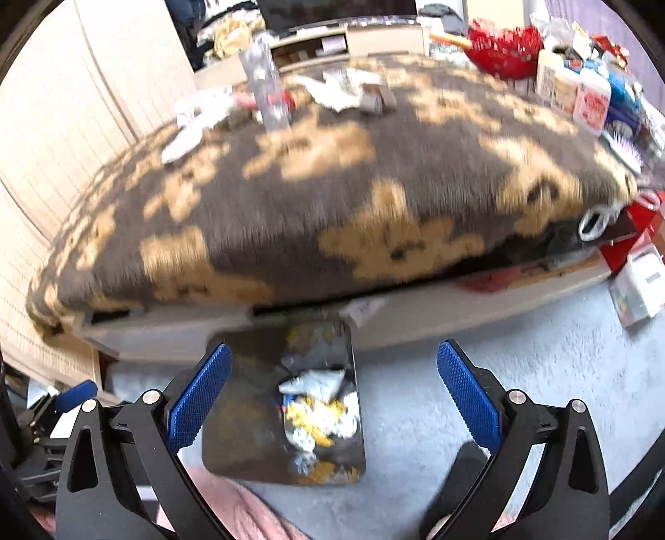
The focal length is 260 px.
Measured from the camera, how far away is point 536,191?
0.15 metres

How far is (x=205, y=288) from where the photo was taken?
215 millimetres

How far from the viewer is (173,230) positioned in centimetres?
18.6

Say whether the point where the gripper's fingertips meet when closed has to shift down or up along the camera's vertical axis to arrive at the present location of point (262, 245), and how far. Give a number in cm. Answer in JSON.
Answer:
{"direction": "up", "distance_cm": 5.6}

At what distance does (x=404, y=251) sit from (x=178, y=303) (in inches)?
9.14

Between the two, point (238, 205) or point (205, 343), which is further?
point (205, 343)

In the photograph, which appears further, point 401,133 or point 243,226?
point 401,133

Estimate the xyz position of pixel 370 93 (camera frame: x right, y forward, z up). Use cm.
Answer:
(3.9, 20.9, 18.0)

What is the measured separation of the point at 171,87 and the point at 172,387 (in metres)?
1.19

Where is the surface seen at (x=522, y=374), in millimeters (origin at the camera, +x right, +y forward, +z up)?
(389, 384, -207)

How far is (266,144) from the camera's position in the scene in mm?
230

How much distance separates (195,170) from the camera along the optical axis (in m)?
0.24

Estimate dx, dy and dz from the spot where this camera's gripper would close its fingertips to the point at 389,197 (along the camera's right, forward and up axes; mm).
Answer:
(36, 29, 85)

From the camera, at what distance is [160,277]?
7.60 inches

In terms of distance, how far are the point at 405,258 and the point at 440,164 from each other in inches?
3.25

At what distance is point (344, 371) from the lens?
0.43 meters

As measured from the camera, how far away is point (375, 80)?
0.627ft

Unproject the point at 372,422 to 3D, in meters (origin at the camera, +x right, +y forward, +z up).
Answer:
(0.076, 0.414, -0.279)

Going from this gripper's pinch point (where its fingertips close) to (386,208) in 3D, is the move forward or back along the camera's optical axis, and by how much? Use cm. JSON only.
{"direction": "forward", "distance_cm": 3.1}

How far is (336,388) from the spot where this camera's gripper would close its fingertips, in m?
0.33

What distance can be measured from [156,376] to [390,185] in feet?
2.35

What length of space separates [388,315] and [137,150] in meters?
0.68

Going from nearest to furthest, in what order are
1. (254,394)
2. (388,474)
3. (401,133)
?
(401,133)
(388,474)
(254,394)

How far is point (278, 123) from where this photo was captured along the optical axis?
0.778 feet

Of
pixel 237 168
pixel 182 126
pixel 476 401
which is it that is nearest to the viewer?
pixel 476 401

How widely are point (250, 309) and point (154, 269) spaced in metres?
0.17

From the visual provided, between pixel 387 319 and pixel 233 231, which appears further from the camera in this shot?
pixel 387 319
